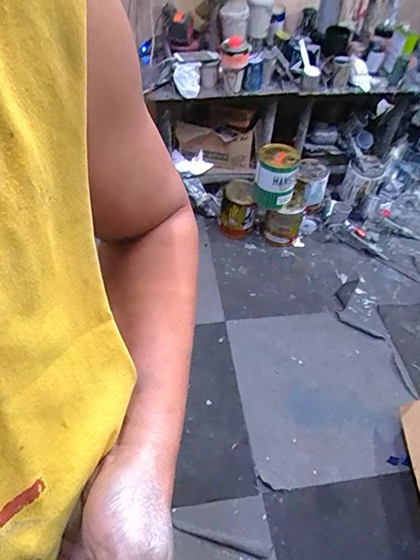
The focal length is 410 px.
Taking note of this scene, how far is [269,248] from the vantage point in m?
1.831

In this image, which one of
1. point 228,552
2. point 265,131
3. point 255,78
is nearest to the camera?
point 228,552

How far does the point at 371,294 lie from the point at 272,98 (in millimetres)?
952

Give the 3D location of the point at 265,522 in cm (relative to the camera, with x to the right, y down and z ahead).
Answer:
(15.2, 66.6, 114.0)

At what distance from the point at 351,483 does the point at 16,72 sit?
1.345 metres

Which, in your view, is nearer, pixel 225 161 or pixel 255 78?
pixel 255 78

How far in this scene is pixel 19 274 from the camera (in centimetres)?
18.5

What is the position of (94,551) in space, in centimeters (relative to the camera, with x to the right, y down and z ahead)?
(-6.1, 14.3, 21.8)

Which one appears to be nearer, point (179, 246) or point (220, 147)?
point (179, 246)

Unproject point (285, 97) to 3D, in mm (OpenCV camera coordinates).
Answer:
(315, -758, 1725)

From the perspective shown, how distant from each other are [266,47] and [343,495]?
170.4 cm

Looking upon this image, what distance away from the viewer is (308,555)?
1092 mm

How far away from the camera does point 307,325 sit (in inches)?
63.16

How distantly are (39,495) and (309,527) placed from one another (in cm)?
112.5

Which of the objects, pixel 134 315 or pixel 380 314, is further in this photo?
pixel 380 314

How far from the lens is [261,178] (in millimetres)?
1667

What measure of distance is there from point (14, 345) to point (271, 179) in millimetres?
1537

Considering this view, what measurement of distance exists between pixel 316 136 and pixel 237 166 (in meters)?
0.436

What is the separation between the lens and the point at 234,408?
4.431 feet

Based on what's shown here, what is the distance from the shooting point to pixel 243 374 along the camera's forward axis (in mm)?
1430

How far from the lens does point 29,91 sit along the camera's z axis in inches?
6.86

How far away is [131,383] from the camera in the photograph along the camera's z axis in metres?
0.280

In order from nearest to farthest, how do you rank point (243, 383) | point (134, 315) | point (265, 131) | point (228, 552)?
1. point (134, 315)
2. point (228, 552)
3. point (243, 383)
4. point (265, 131)
